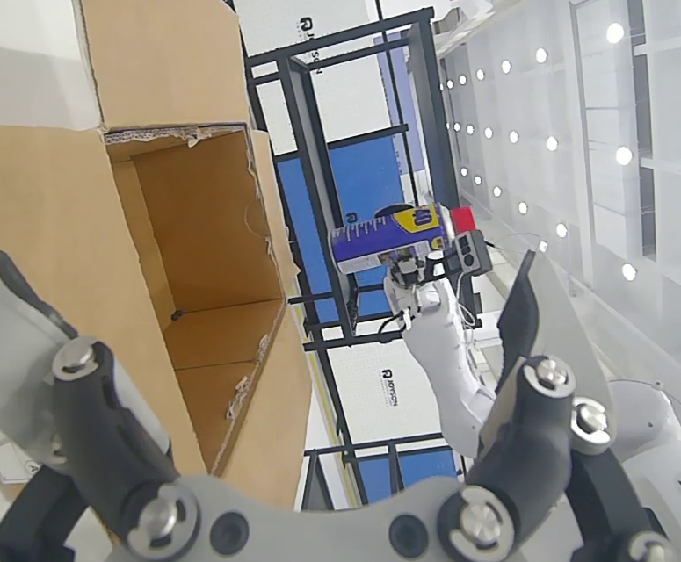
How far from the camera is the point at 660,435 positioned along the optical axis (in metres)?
0.546

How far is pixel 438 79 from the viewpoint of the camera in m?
0.940

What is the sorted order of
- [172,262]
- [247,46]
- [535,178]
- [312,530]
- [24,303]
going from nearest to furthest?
[312,530], [24,303], [172,262], [247,46], [535,178]

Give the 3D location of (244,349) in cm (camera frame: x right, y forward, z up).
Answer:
(-9.9, 43.7, -7.0)

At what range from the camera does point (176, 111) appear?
0.274 m

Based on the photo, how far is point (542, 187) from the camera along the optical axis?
592.2 cm

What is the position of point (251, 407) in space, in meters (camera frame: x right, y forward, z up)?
(-0.074, 0.357, -0.104)

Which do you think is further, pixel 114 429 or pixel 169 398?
pixel 169 398

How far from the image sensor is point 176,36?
0.892 feet

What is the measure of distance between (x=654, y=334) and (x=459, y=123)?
4.019 meters

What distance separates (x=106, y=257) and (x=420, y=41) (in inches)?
37.20

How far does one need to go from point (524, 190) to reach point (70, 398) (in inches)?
273.99

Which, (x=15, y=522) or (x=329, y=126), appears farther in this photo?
(x=329, y=126)

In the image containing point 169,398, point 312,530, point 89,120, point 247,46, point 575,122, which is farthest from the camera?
point 575,122

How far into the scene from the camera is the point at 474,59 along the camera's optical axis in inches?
245.00

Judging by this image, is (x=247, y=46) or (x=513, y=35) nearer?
(x=247, y=46)

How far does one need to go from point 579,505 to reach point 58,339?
10.7 centimetres

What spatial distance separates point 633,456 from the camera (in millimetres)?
530

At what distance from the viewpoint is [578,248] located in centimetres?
566.1

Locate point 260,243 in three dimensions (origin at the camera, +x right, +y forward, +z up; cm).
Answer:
(-10.1, 52.6, 4.7)

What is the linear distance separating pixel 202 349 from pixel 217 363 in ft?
0.145

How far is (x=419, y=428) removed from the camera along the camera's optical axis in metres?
3.465

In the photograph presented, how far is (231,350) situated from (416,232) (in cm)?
27.7
